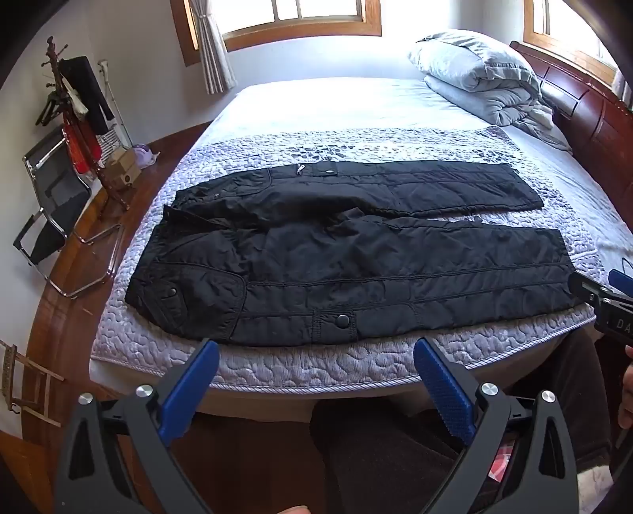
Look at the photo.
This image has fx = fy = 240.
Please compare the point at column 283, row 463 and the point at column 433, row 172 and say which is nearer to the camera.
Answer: It looks like the point at column 433, row 172 is nearer.
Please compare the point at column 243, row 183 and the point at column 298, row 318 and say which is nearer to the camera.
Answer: It looks like the point at column 298, row 318 is nearer.
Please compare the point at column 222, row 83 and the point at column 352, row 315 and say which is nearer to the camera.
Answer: It looks like the point at column 352, row 315 is nearer.
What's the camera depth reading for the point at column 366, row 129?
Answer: About 0.73 m.
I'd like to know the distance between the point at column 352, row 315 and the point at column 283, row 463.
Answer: Roughly 0.69 m in a straight line.
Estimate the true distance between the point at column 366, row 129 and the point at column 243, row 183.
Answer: That's roughly 0.49 m.
